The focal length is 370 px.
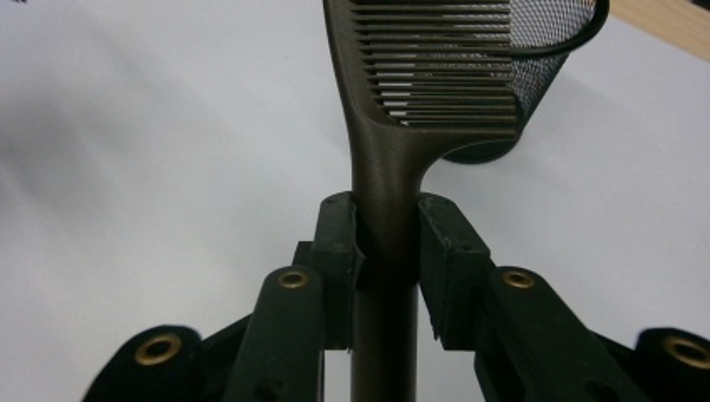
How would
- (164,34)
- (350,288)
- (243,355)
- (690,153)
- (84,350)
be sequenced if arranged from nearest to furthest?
(243,355)
(350,288)
(84,350)
(690,153)
(164,34)

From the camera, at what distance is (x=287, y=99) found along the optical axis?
0.908 ft

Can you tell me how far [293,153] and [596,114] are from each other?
0.221 m

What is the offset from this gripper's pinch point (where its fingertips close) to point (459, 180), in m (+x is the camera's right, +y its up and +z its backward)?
(0.061, 0.020, -0.130)

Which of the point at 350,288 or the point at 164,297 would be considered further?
the point at 164,297

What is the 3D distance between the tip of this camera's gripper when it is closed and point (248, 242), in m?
0.138

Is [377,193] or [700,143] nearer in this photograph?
[377,193]

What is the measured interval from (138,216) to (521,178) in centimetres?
25.4

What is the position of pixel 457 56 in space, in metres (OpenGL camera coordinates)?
(0.023, 0.032, -0.081)

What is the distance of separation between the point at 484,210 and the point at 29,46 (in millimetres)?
394

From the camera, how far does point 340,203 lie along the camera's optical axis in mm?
91

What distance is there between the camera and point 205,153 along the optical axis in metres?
0.257

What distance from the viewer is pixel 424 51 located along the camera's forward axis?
0.080 meters

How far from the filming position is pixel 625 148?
24.9 centimetres

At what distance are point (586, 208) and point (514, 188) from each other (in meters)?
0.045

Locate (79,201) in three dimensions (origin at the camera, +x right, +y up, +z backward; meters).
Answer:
(-0.185, -0.001, -0.243)

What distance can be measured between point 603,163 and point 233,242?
0.250 metres

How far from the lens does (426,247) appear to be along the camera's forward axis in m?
0.084

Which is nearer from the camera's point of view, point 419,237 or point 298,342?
point 298,342

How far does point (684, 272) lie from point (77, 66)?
0.456m

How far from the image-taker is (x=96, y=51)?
12.03 inches

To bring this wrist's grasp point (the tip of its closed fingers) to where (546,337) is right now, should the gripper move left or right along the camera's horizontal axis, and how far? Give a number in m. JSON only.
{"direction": "right", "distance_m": 0.020}

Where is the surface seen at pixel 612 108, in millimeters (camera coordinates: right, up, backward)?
(189, 68, -265)

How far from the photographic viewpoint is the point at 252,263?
0.221m

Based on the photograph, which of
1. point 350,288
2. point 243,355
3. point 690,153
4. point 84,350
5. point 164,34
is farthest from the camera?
point 164,34

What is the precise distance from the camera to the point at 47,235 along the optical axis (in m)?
0.233

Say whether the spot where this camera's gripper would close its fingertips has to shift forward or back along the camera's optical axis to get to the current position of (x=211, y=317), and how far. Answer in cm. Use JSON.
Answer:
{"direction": "forward", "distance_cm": 9.5}
